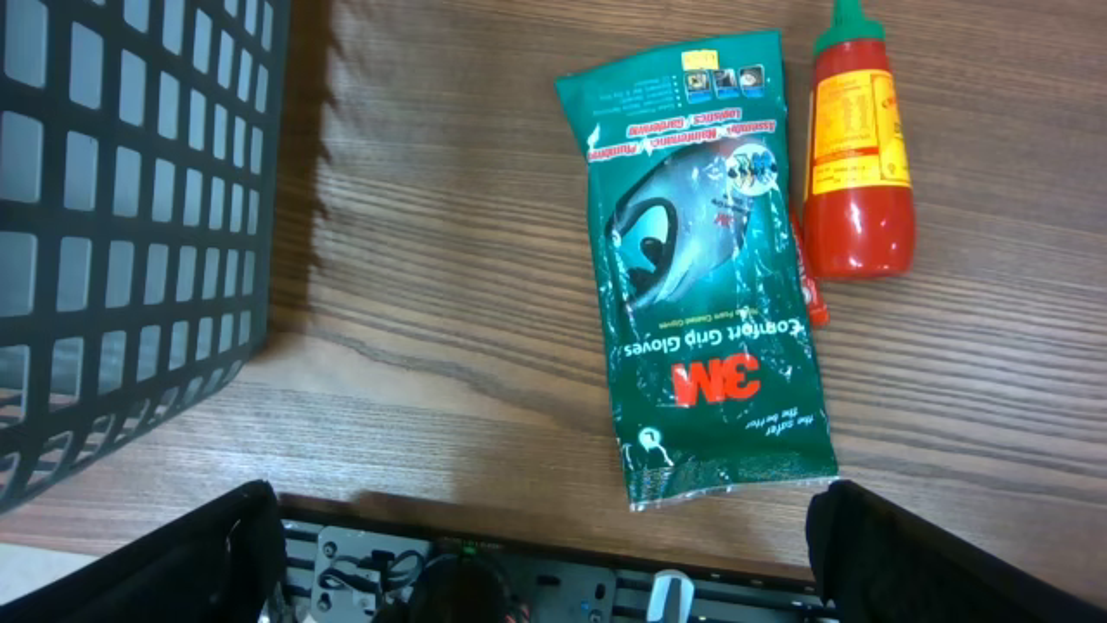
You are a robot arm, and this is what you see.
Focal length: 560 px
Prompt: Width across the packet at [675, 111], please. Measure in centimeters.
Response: 12.7 cm

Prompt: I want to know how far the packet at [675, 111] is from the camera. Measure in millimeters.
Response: 340 mm

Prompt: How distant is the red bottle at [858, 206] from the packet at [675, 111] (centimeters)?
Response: 12.1 cm

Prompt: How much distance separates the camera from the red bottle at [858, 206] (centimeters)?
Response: 32.4 cm

